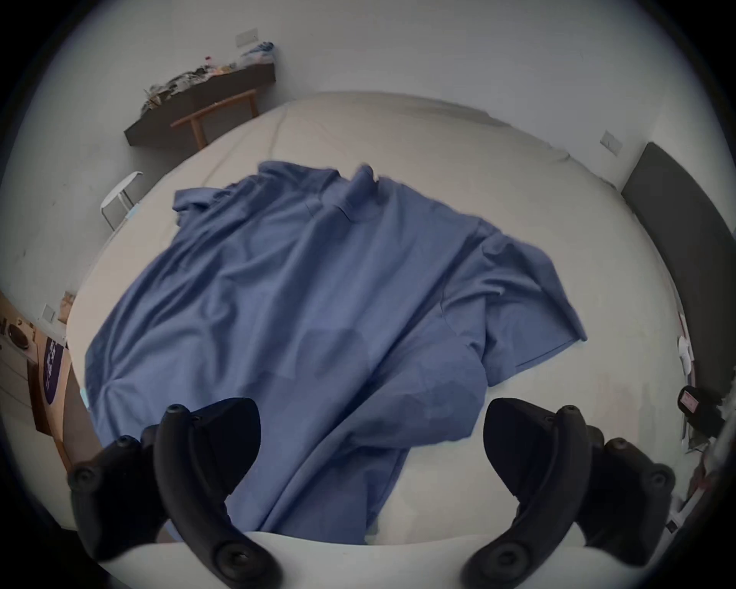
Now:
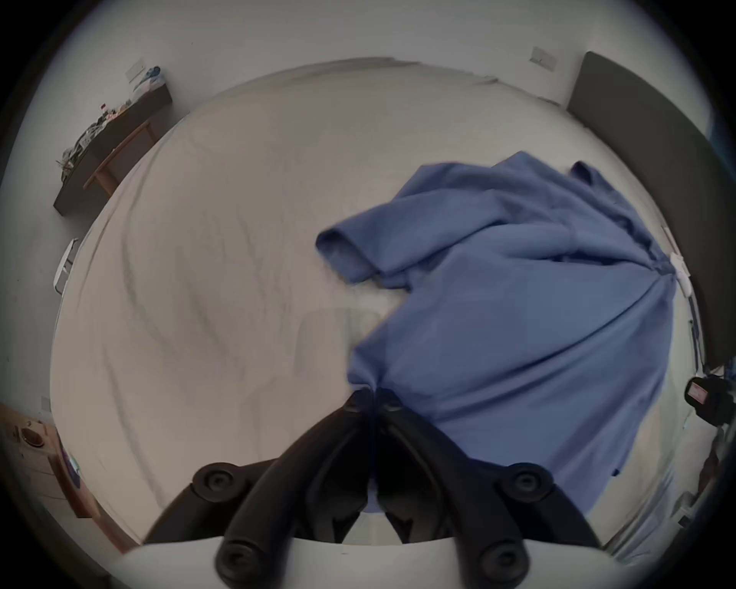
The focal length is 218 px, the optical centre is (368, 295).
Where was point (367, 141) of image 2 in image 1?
[504, 171]
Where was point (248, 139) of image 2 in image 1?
[382, 124]
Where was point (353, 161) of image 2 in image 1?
[502, 187]
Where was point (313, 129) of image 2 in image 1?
[450, 139]
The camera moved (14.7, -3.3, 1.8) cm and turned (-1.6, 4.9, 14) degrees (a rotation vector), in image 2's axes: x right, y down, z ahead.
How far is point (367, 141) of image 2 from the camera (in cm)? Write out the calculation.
Same point in image 1: (504, 171)
Lens distortion: too large to triangulate
Estimated depth ≈ 27.5 cm
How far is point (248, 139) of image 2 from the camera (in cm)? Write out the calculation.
Same point in image 1: (382, 124)
Lens distortion: too large to triangulate
Estimated depth ≈ 30.5 cm
